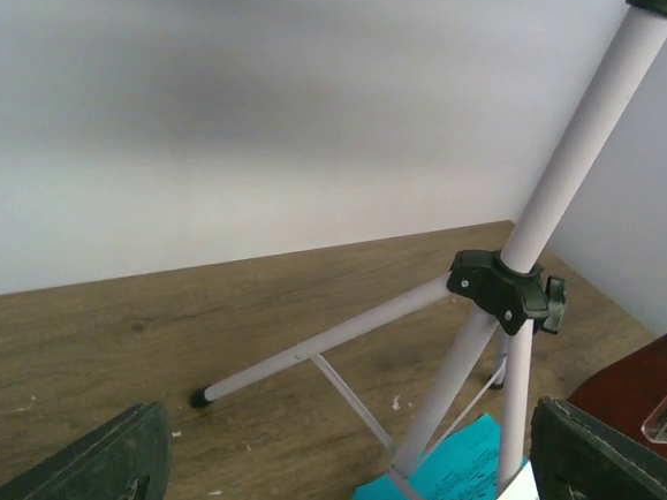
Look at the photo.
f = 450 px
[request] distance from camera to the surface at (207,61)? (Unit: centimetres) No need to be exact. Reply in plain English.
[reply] The depth of the surface at (207,61) is 47 cm.
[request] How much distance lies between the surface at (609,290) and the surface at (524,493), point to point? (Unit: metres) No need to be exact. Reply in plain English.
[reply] The surface at (609,290) and the surface at (524,493) are 0.70 m apart.
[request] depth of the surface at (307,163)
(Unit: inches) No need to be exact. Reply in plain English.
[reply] The distance between the lens and the surface at (307,163) is 24 in.
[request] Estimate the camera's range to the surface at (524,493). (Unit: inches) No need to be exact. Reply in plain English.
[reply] The surface at (524,493) lies at roughly 10 in from the camera.
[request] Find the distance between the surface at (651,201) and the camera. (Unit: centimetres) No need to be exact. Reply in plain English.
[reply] The range from the camera to the surface at (651,201) is 74 cm.
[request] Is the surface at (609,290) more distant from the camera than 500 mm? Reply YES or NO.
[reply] YES
